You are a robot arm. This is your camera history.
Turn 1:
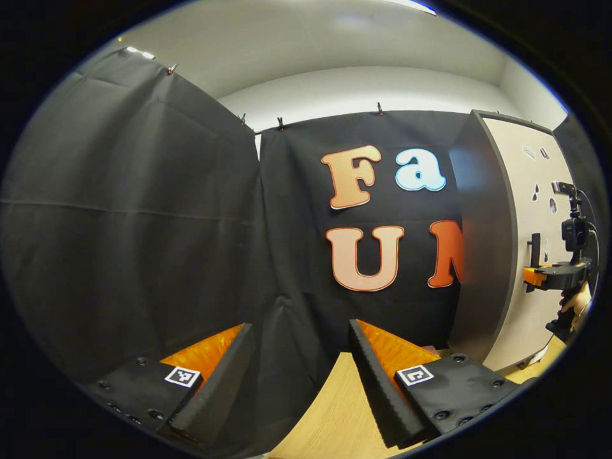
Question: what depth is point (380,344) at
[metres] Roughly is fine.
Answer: 0.10 meters.

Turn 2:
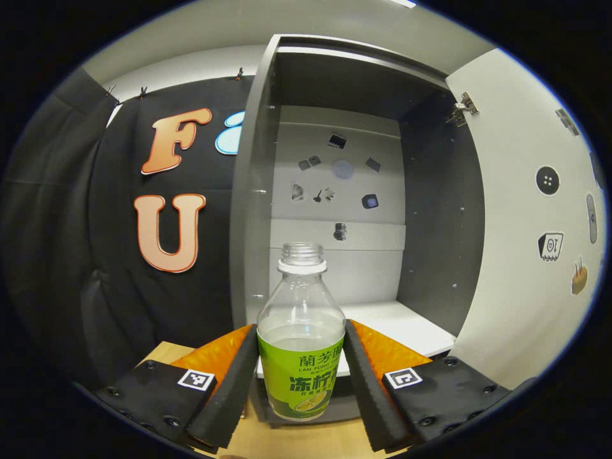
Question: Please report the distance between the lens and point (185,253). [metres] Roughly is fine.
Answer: About 0.60 meters.

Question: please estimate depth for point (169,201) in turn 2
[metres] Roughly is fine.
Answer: Depth: 0.59 meters.

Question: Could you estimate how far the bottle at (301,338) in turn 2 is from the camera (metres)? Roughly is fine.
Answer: Close to 0.10 meters.

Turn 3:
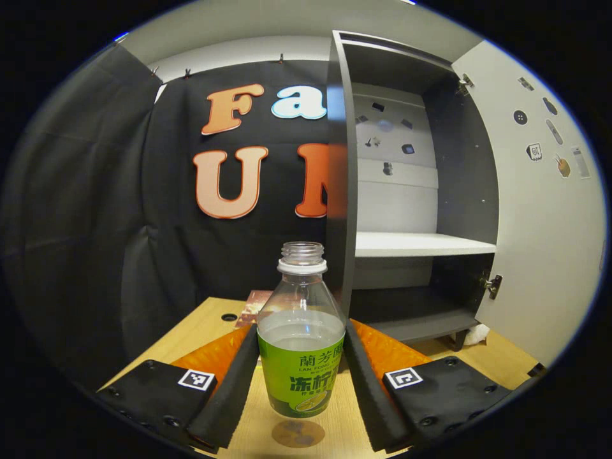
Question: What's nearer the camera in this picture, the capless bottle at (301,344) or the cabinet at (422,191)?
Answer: It's the capless bottle.

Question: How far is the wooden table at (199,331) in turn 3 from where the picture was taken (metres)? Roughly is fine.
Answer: Close to 0.48 meters.

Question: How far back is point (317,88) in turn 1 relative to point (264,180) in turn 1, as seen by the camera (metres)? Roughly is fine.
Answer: That's about 0.25 meters.

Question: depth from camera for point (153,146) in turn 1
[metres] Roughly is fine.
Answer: 0.39 meters or so.

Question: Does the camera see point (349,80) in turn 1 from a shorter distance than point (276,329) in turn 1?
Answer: No

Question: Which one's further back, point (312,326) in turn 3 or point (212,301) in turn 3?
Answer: Point (212,301) in turn 3 is deeper.

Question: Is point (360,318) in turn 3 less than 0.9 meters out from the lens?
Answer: Yes

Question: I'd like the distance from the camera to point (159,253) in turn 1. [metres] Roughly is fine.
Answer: 0.40 meters from the camera.

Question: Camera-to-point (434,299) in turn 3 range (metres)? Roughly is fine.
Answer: 0.45 meters.

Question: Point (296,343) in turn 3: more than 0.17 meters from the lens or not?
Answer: No

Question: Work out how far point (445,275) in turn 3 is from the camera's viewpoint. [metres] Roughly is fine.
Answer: 0.49 meters, roughly.

